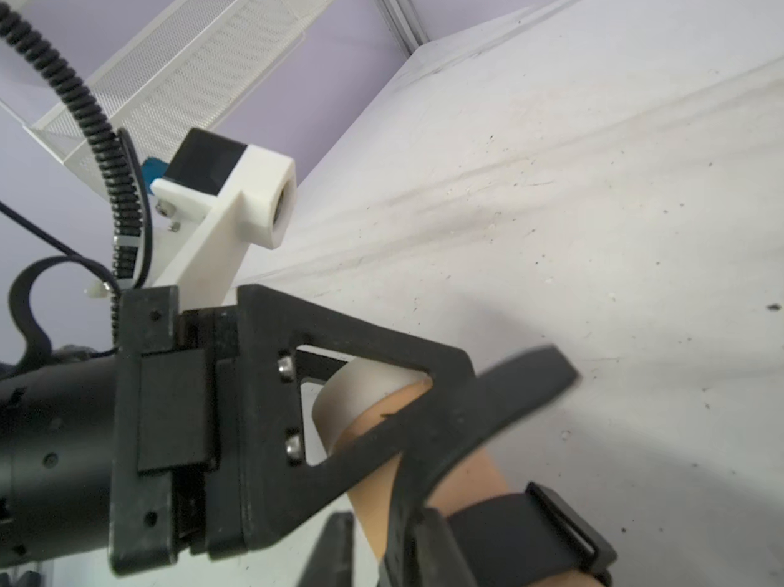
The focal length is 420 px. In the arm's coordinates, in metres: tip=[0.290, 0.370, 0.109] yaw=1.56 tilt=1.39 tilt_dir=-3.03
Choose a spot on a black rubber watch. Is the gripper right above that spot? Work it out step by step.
Black rubber watch: at (505, 556)
Going straight down, the gripper lands at: (400, 547)
Error right in the image ≈ 0.016 m
Error up in the image ≈ 0.003 m
Image right, in the arm's axes = (cos(yaw), sin(yaw)) = (cos(1.56), sin(1.56)) = (0.011, 1.000)
Image up, in the arm's axes = (-sin(yaw), cos(yaw)) = (-1.000, 0.011)
Move = error right × image right + error up × image up = 0.016 × (0.011, 1.000) + 0.003 × (-1.000, 0.011) = (-0.003, 0.016) m
New position = tip + move = (0.290, 0.370) + (-0.003, 0.016) = (0.287, 0.386) m
Length of the move = √((-0.003)² + 0.016²) = 0.016 m
Lined up (within 0.02 m)? 0.016 < 0.02, so yes
